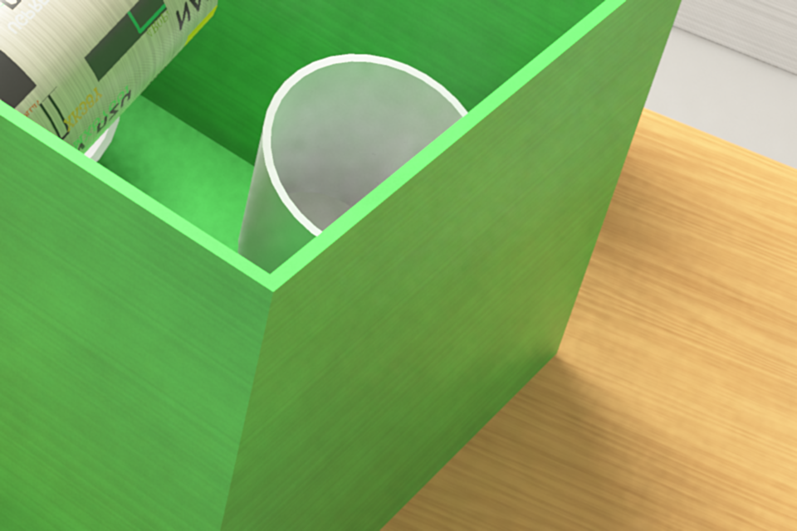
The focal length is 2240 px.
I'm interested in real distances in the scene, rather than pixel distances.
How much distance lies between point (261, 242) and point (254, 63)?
14.0cm

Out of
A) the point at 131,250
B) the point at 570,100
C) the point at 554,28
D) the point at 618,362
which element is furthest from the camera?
the point at 618,362

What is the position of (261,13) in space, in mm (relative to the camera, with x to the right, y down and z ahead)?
(-58, -107, 948)

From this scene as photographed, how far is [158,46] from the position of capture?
79.5cm

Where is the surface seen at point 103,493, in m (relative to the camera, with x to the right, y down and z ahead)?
(-0.096, 0.074, 0.731)

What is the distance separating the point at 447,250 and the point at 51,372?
0.450 ft

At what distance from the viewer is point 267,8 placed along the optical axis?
945 mm

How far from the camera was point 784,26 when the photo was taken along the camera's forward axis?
2610 mm

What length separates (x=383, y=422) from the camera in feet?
2.601

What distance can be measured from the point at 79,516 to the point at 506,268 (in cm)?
18.3

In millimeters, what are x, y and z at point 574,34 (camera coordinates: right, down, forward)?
(59, -77, 748)

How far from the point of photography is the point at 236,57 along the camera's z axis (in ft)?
3.184

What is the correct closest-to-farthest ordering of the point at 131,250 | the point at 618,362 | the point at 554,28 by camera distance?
the point at 131,250
the point at 554,28
the point at 618,362

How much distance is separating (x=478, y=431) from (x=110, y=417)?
241 millimetres

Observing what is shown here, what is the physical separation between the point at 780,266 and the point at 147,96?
0.299 metres

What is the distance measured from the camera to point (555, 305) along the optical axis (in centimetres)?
91.0

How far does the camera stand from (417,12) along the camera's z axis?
0.898 m

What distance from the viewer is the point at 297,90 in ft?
2.766

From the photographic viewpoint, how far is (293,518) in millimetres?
762

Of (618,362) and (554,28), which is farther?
(618,362)

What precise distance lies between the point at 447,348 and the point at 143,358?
6.26 inches

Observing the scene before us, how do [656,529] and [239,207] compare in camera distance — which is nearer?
[656,529]
